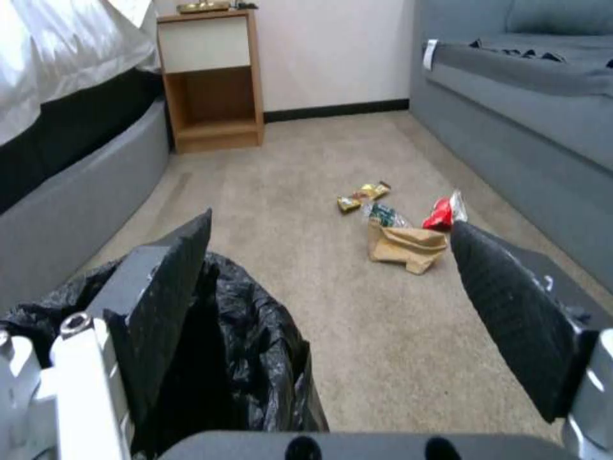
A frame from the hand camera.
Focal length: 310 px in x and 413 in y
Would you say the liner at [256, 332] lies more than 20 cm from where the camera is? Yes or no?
Yes.

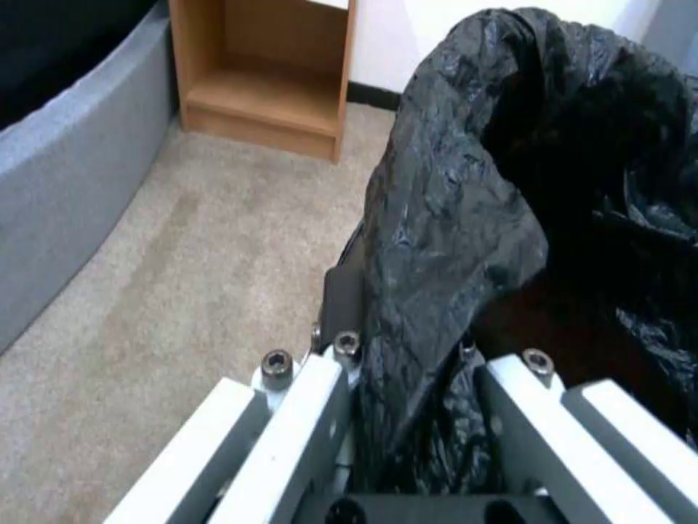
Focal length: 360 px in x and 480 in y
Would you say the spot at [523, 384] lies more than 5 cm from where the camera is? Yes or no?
Yes.

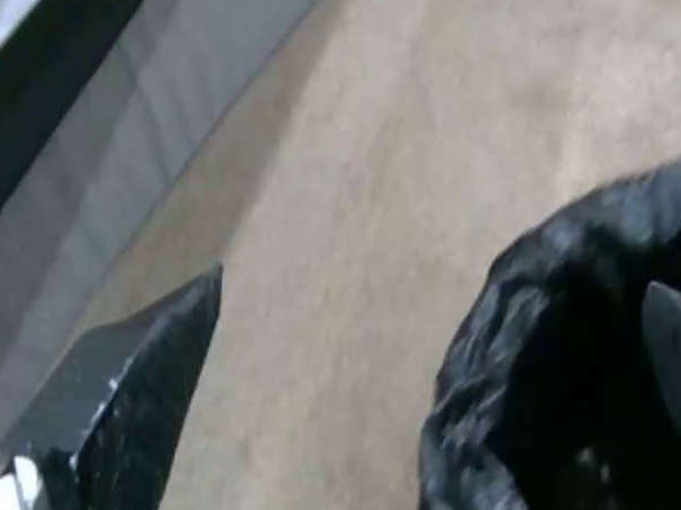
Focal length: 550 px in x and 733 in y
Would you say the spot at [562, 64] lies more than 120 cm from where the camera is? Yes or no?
No.

